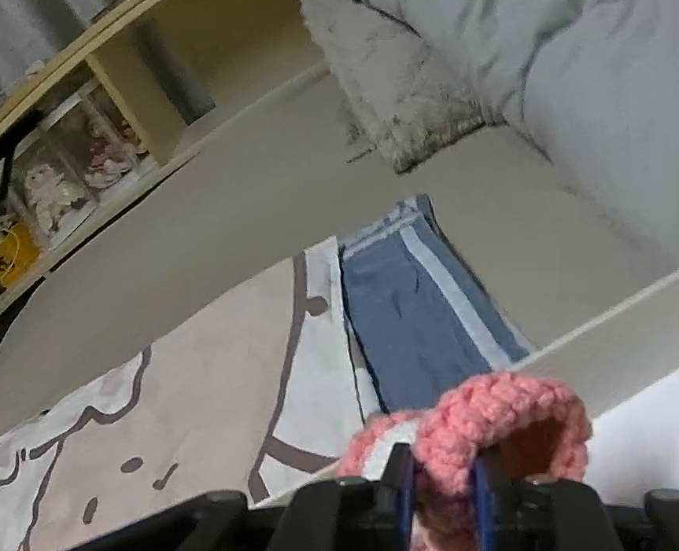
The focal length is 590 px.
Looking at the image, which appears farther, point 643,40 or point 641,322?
point 643,40

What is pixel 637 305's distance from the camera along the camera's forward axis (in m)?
0.21

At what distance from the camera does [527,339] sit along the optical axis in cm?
32.4

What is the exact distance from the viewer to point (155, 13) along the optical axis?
43.39 inches

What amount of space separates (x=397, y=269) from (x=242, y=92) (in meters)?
0.86

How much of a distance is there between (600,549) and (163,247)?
2.531 feet

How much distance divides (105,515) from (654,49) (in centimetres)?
49.2

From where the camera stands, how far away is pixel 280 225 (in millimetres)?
645

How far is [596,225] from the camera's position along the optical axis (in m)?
0.37

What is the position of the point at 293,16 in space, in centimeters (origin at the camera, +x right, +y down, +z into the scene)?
(-11.1, -52.8, 112.2)

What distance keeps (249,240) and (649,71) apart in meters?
0.47

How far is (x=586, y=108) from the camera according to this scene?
13.02 inches

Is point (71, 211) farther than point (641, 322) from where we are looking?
Yes

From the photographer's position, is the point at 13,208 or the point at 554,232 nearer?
the point at 554,232

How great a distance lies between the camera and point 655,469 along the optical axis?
19.8cm

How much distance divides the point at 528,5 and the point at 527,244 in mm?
187

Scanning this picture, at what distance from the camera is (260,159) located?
2.705ft

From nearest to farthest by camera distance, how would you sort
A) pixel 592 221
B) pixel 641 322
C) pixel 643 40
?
pixel 641 322 < pixel 643 40 < pixel 592 221

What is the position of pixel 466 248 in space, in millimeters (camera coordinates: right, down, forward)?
(94, -20, 430)

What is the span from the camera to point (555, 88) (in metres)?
0.36

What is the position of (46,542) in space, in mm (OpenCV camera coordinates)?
(-259, 215, 414)

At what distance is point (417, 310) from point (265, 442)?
12.8 cm

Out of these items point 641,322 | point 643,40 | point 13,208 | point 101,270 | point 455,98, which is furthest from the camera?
point 13,208
